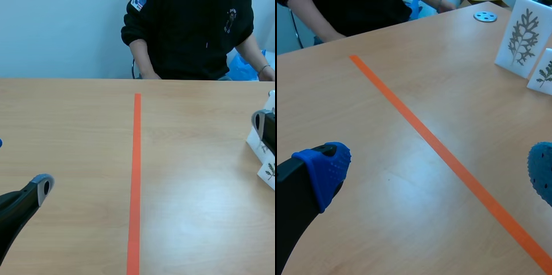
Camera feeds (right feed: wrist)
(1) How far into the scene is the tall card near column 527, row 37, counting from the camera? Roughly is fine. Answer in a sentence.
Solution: The distance from the camera to the tall card near column 527, row 37 is 475 mm.
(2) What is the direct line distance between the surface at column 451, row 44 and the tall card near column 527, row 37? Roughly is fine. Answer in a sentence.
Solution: Taking depth into account, the surface at column 451, row 44 and the tall card near column 527, row 37 are 202 mm apart.
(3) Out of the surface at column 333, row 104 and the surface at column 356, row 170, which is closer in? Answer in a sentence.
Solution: For the surface at column 333, row 104 versus the surface at column 356, row 170, closer to the camera is the surface at column 356, row 170.
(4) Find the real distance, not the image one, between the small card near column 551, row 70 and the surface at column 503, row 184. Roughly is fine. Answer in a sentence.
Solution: From the small card near column 551, row 70 to the surface at column 503, row 184 it is 280 mm.
